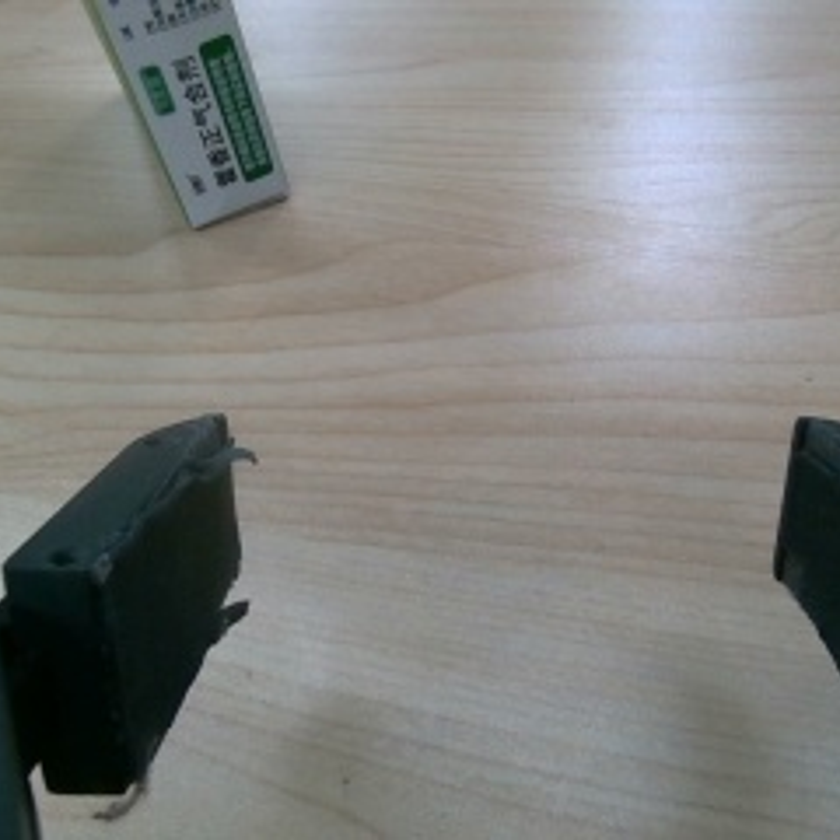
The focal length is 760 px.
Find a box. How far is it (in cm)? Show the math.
Pixel: (187, 106)
Edges: (142, 120), (250, 69)
Apparent size = √((250 - 142)² + (120 - 69)²) = 119 px
Physical size ≈ 2.8 cm
Distance from the camera = focal length × physical size / apparent size = 760 × 2.8 / 119 = 17.9 cm
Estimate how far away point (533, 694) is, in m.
0.116
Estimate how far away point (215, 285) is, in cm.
18.4
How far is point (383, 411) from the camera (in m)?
0.154
